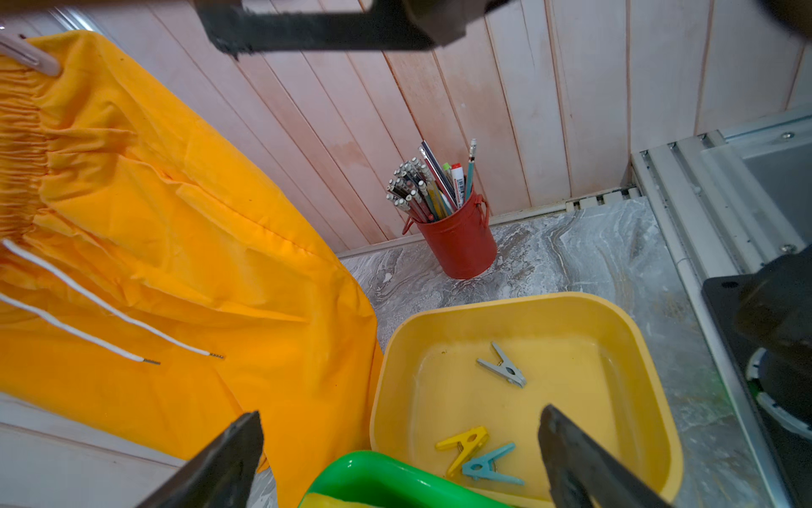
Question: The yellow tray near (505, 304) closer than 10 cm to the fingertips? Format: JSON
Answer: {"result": false}

